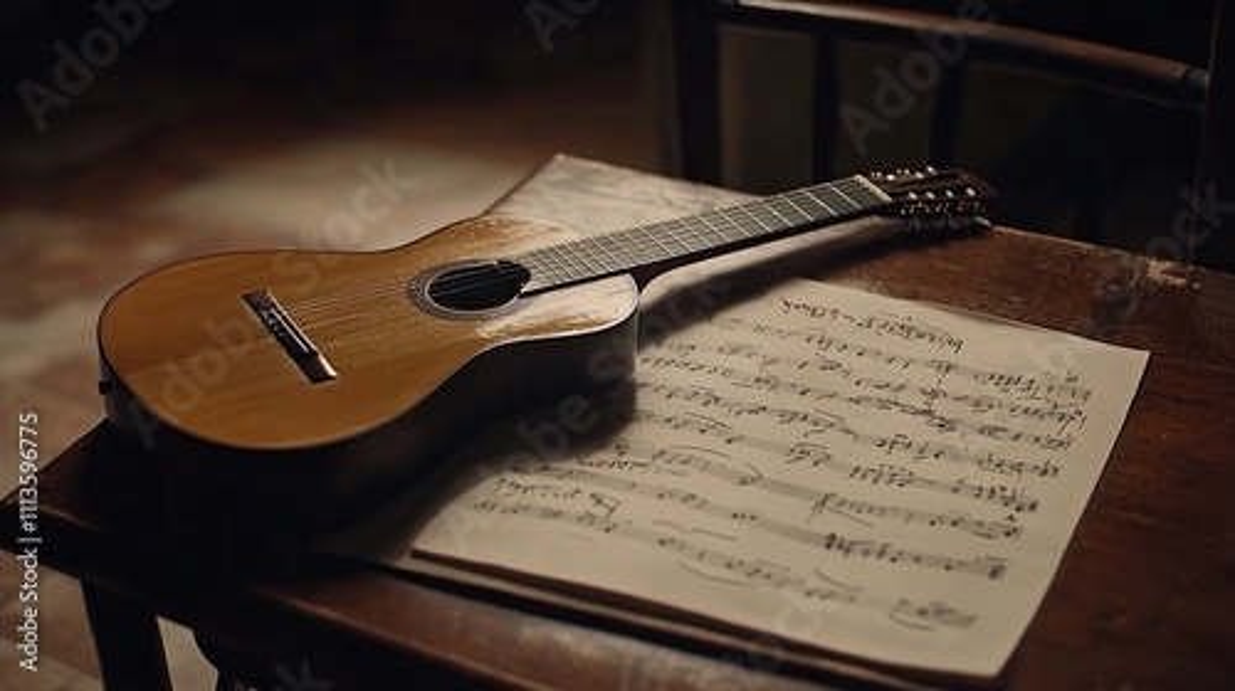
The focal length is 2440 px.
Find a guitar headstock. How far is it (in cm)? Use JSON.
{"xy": [934, 198], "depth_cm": 252.8}
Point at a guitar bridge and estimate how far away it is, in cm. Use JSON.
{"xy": [290, 336], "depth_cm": 221.6}
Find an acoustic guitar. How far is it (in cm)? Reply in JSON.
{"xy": [418, 339], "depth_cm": 222.1}
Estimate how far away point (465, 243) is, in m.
2.396
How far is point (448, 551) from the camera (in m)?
2.085
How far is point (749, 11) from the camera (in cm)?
280.7
